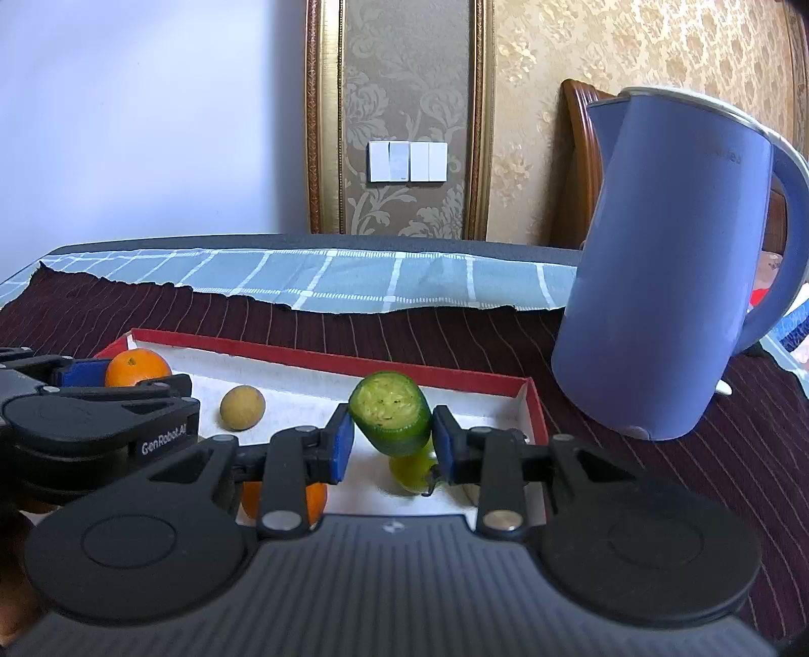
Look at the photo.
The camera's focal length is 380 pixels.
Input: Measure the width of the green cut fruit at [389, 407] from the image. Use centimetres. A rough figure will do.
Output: ~3 centimeters
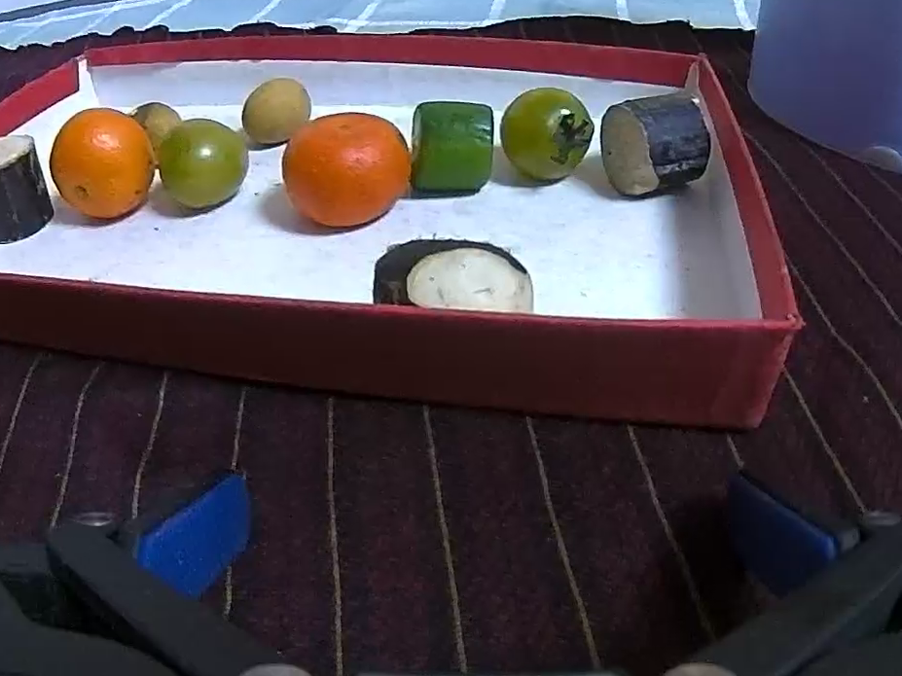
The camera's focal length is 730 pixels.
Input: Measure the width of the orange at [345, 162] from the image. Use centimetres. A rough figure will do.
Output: ~4 centimeters
